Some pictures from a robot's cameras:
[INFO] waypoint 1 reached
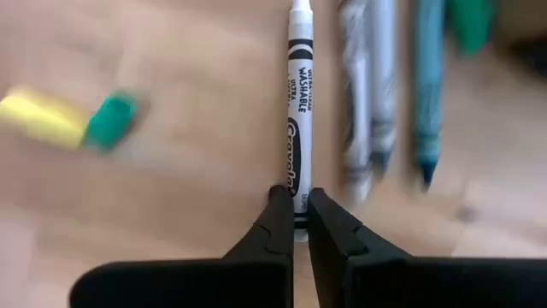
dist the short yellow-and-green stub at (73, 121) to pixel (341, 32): 10.3 centimetres
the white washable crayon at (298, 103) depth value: 9.9 centimetres
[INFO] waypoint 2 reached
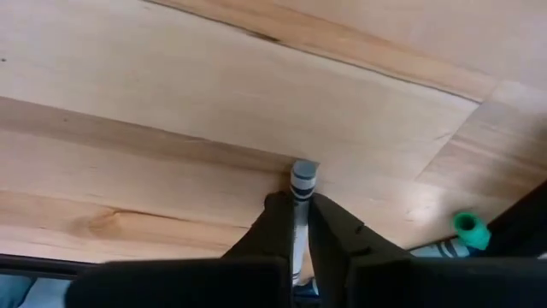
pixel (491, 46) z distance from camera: 6.7 centimetres
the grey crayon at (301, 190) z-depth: 9.3 centimetres
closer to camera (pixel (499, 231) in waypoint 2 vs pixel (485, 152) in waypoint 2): pixel (485, 152) in waypoint 2
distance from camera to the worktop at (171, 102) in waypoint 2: 7.3 centimetres
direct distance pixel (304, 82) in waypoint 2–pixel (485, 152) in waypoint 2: 6.5 centimetres
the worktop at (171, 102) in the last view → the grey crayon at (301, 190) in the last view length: 4.9 centimetres
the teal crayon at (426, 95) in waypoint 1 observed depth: 9.9 centimetres
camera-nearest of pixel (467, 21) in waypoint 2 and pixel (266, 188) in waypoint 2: pixel (467, 21) in waypoint 2
